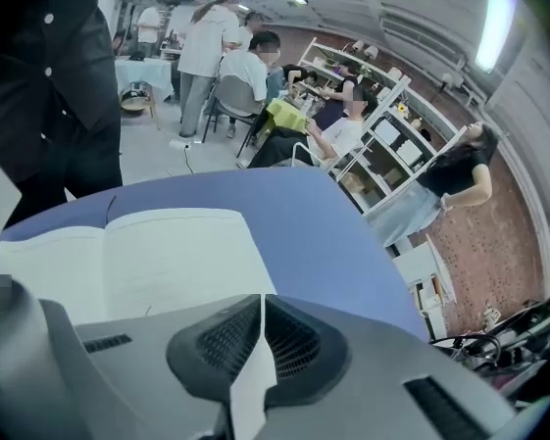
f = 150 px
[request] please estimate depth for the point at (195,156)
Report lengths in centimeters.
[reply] 137.1 cm
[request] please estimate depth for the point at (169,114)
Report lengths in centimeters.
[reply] 154.2 cm
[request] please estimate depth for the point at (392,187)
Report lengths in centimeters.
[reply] 200.2 cm
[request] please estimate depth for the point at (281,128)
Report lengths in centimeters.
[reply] 130.9 cm
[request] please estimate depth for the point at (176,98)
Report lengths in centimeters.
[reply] 174.8 cm
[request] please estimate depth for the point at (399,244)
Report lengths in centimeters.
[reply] 244.8 cm
